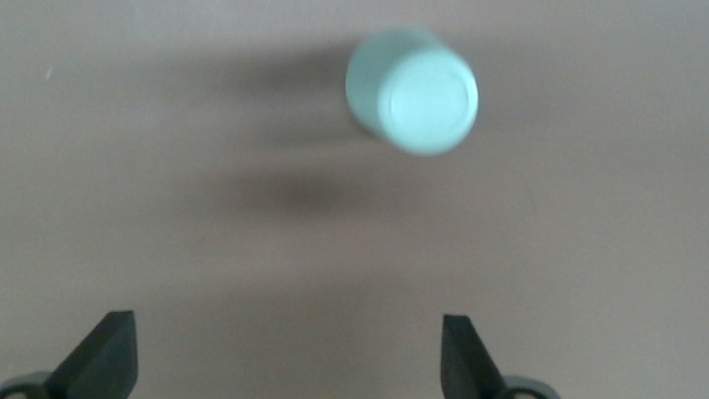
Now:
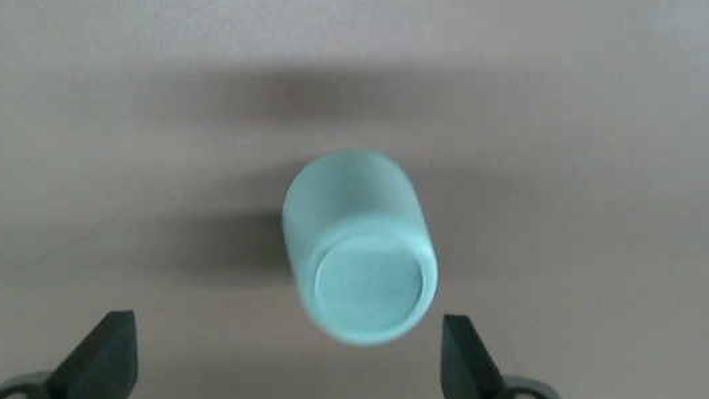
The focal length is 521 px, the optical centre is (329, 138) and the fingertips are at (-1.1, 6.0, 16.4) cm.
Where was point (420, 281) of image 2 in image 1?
[466, 98]
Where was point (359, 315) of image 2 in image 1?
[424, 124]
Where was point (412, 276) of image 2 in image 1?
[460, 93]
